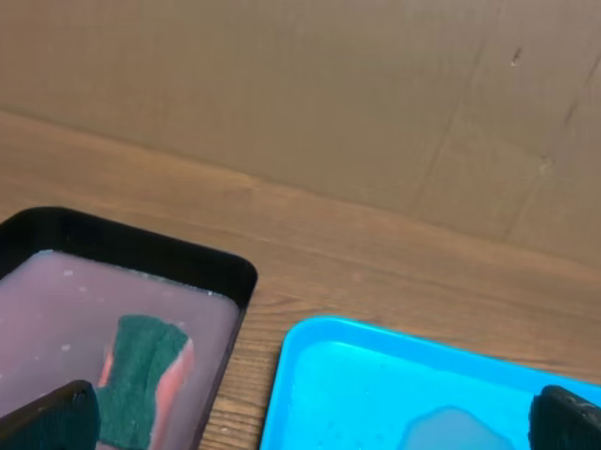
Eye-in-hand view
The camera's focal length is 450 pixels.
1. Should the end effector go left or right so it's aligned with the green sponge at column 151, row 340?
left
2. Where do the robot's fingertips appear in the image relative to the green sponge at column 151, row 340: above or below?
below
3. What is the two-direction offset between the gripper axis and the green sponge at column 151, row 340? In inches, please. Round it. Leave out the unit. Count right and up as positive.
(-4, -4)
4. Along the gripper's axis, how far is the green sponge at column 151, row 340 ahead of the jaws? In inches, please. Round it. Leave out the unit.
6
